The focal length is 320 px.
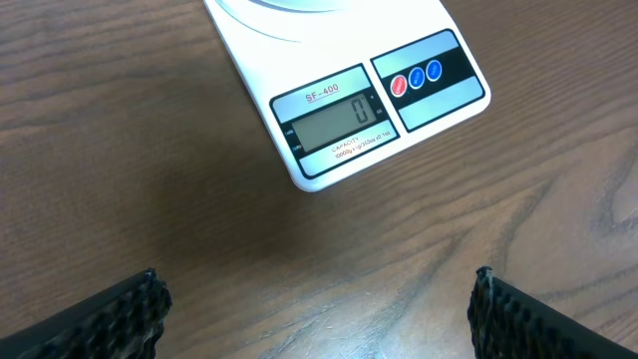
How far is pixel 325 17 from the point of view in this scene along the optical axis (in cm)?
20.5

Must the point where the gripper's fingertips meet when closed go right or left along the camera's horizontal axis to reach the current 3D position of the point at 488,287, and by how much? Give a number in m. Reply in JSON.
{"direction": "right", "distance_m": 0.048}

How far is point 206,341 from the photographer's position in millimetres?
178

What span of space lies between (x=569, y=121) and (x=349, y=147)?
0.175 meters

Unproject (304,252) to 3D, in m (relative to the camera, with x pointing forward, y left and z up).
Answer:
(0.196, 0.011, -0.044)

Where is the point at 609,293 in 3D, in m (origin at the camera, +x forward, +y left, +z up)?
(0.209, -0.188, -0.074)

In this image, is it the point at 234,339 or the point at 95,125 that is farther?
the point at 95,125

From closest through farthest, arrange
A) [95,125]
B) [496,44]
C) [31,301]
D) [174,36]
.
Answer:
[31,301] < [95,125] < [174,36] < [496,44]

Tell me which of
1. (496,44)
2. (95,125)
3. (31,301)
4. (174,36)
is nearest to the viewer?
(31,301)

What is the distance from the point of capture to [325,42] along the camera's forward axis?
21.0 cm

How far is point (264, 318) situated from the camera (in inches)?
7.26

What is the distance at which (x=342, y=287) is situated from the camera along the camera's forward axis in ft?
0.634

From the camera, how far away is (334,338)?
0.186 meters

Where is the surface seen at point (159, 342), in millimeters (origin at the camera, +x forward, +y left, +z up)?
(176, 89, -89)

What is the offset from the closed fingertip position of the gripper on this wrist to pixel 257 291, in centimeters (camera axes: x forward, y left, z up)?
(9.3, 3.6, -3.1)

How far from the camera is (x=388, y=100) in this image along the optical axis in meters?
0.210

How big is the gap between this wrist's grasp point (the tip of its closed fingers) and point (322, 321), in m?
0.104

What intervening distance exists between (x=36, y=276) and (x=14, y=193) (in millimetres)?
51

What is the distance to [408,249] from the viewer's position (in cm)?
20.3

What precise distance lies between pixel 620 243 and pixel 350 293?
0.626 ft

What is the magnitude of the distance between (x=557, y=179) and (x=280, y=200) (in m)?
0.195

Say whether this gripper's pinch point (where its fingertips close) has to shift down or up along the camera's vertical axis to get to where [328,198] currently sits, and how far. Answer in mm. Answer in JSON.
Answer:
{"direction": "up", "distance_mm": 22}

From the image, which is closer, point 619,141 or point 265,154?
point 265,154

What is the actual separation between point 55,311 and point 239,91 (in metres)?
0.165

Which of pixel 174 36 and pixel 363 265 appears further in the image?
pixel 174 36

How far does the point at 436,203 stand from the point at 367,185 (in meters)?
0.047

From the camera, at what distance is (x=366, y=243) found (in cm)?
20.1
